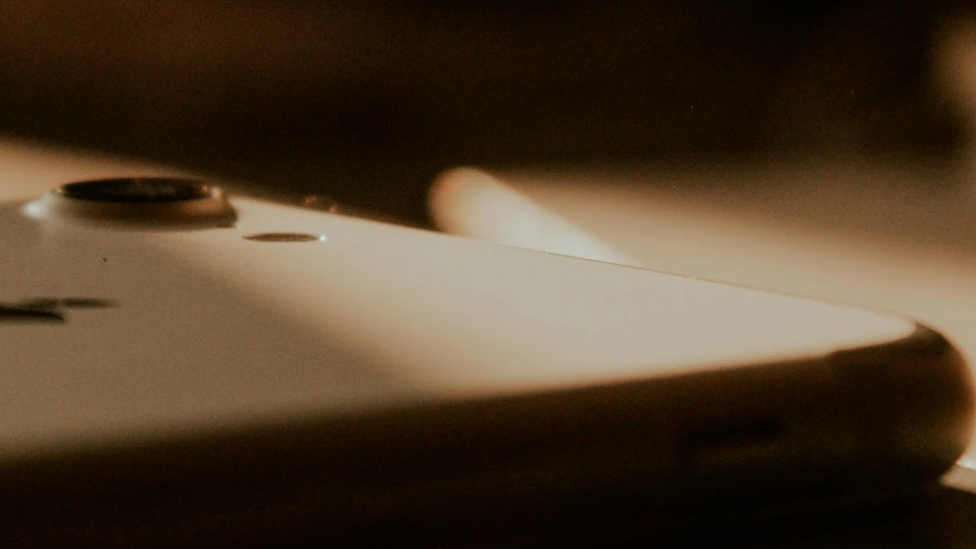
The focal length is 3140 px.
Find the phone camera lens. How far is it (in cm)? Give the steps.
Pixel: (138, 200)
Edge pixels: (31, 203), (233, 205)
Span in pixels = √((233 − 31)² + (205 − 203)²) = 202 px
True span ≈ 1.1 cm
Distance = focal length × true span ÷ span in pixels = 3140 × 1.1 ÷ 202 = 17.1 cm
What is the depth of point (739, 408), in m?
0.14
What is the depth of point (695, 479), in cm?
14.0
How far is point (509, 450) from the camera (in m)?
0.14
